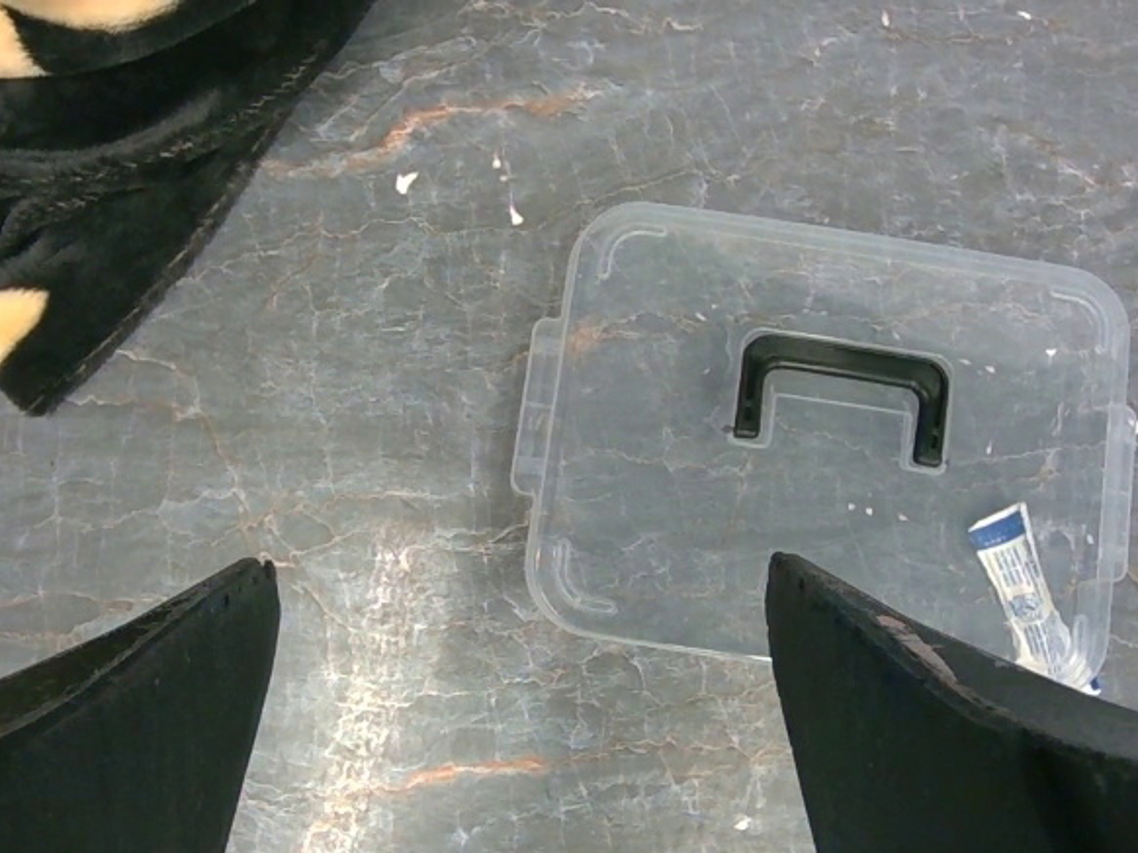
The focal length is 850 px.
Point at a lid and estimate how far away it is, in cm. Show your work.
Position in the image: (812, 390)
Endpoints: (523, 406), (1129, 489)
Apparent size = √((1129 − 523)² + (489 − 406)²) = 612 px
Actual size ≈ 24.7 cm
Depth = focal length × actual size / apparent size = 850 × 24.7 / 612 = 34.3 cm
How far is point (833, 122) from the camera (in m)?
0.350
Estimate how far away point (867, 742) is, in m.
0.105
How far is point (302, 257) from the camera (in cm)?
34.3
